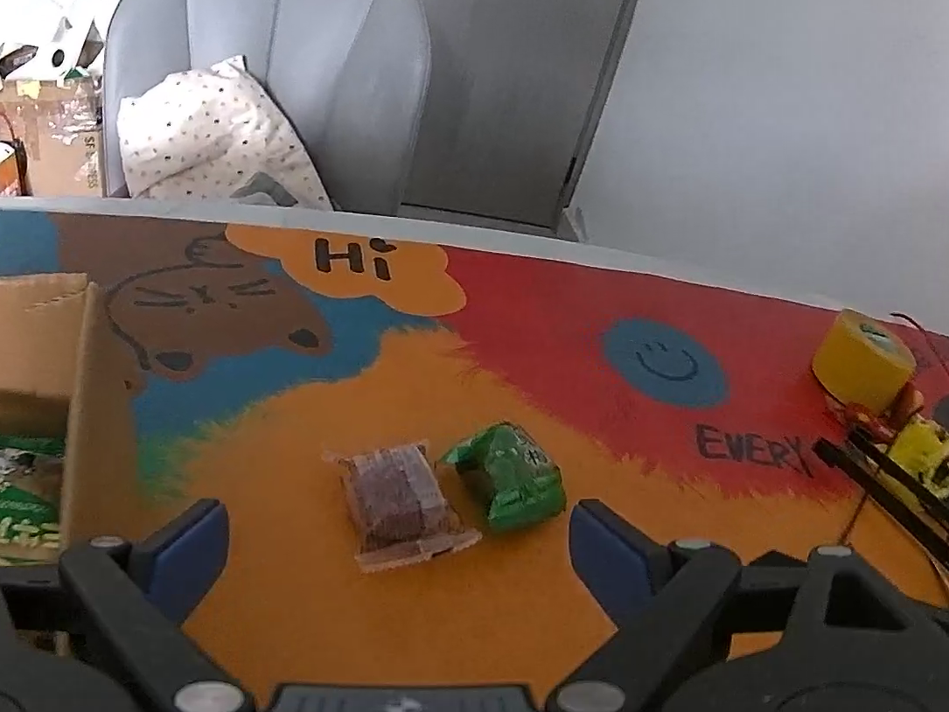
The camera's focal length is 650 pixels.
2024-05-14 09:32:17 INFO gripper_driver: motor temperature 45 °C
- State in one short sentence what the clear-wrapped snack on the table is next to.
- The clear-wrapped snack is next to a green packet.
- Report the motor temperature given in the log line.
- 45 °C
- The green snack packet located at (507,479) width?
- 0.038 m
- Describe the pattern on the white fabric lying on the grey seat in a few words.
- Small dark dots
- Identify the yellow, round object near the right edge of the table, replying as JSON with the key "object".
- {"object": "roll of tape"}
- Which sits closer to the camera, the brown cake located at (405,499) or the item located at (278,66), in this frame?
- The brown cake
